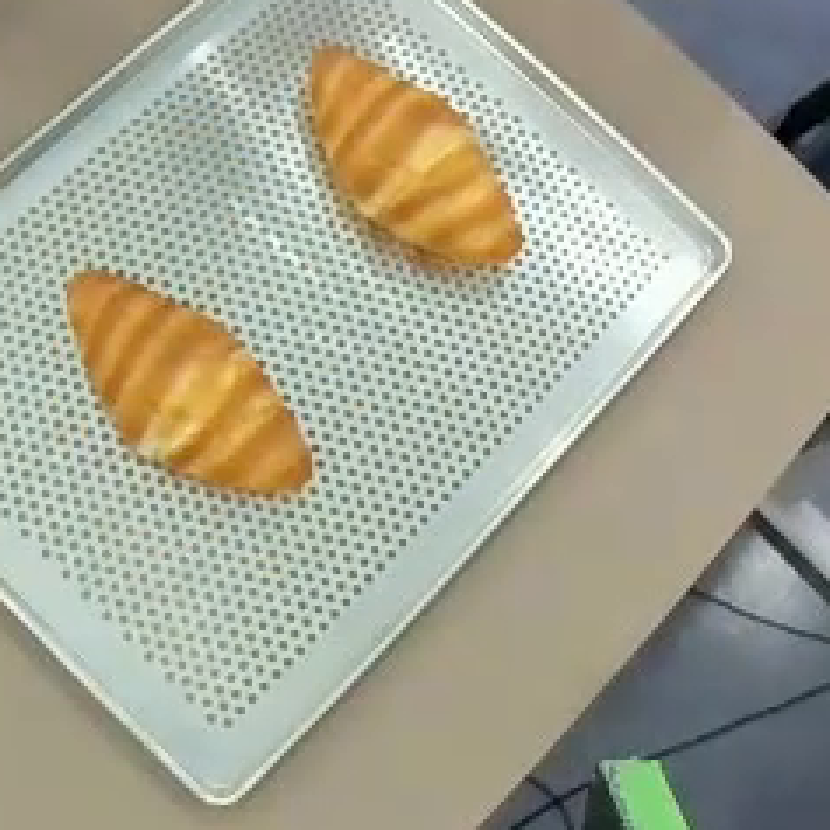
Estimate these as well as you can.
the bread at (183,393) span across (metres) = 0.068
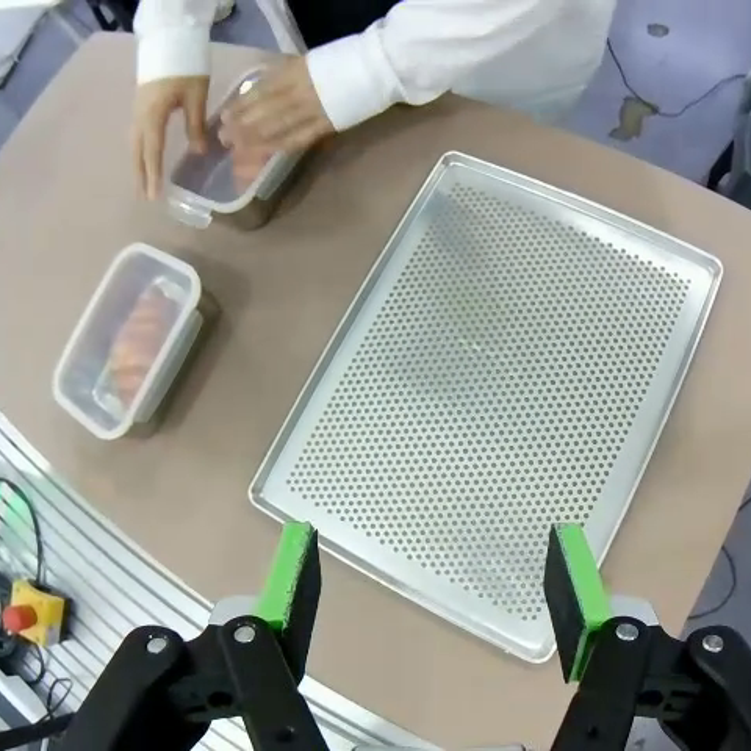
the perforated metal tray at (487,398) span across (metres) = 0.310
